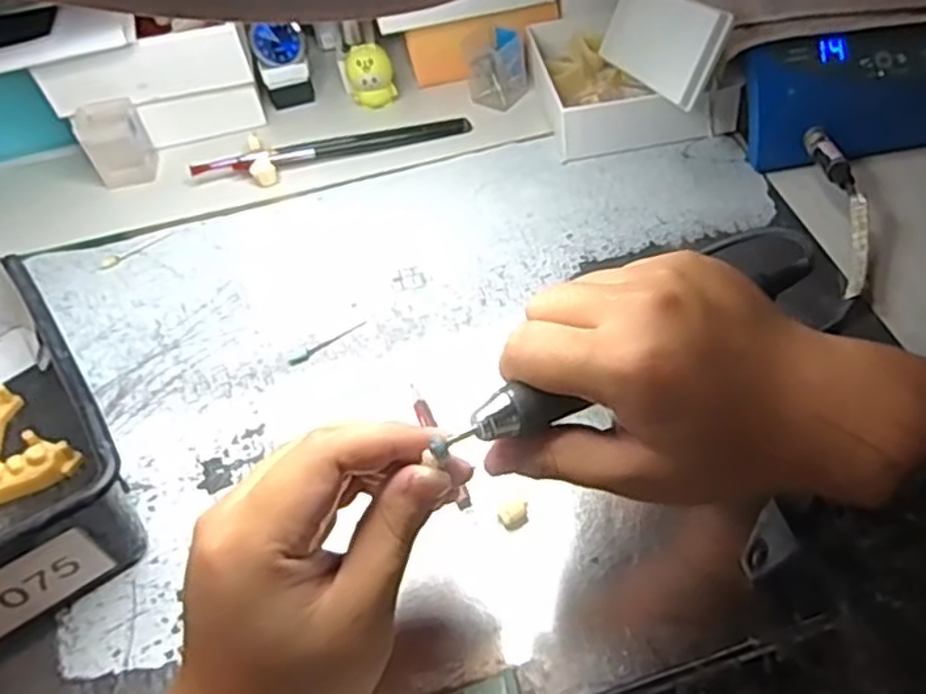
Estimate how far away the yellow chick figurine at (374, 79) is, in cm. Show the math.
Opposite edges: (370, 42), (370, 109)
Physical size: about 5.1 cm
Apparent size = 109 - 42 = 67 px
Focal length: about 790 px
Distance from the camera = focal length * physical size / apparent size = 790 * 5.1 / 67 = 60.1 cm
